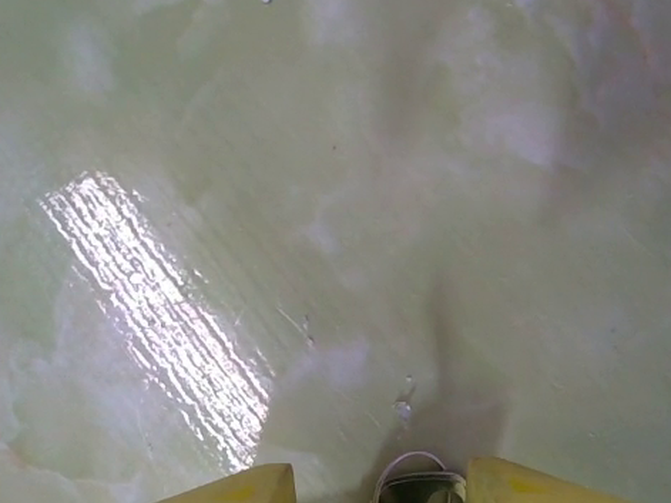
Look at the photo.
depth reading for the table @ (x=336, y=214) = 11 centimetres
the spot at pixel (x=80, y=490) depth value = 12 centimetres
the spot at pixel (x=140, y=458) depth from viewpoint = 12 centimetres
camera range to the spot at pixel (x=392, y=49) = 11 centimetres
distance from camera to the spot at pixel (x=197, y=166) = 11 centimetres
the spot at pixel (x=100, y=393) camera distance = 12 centimetres
